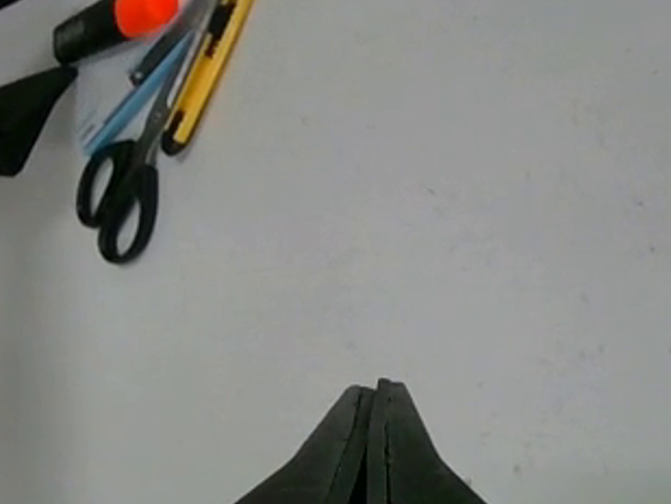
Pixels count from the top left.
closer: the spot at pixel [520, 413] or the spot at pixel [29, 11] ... The spot at pixel [520, 413]
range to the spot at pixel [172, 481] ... 17.9 inches
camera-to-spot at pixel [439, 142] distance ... 13.2 inches
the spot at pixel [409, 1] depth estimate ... 13.7 inches
